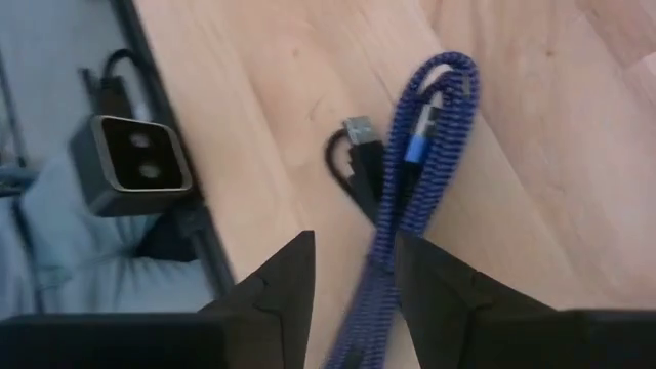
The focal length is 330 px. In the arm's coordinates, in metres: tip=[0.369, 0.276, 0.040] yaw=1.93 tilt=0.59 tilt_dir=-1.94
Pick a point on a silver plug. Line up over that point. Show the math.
Silver plug: at (357, 130)
Spot straight below the gripper: (375, 236)
Error right in the image ≈ -0.014 m
Error up in the image ≈ 0.044 m
Image right, in the arm's axes = (cos(yaw), sin(yaw)) = (cos(1.93), sin(1.93)) = (-0.352, 0.936)
Image up, in the arm's axes = (-sin(yaw), cos(yaw)) = (-0.936, -0.352)
Move = error right * image right + error up * image up = -0.014 * (-0.352, 0.936) + 0.044 * (-0.936, -0.352) = (-0.036, -0.029) m
Target = tip + move = (0.369, 0.276) + (-0.036, -0.029) = (0.333, 0.247) m
Length of the move = sqrt((-0.036)^2 + (-0.029)^2) = 0.046 m
Lined up already (within 0.02 m)? 0.046 >= 0.02, so no
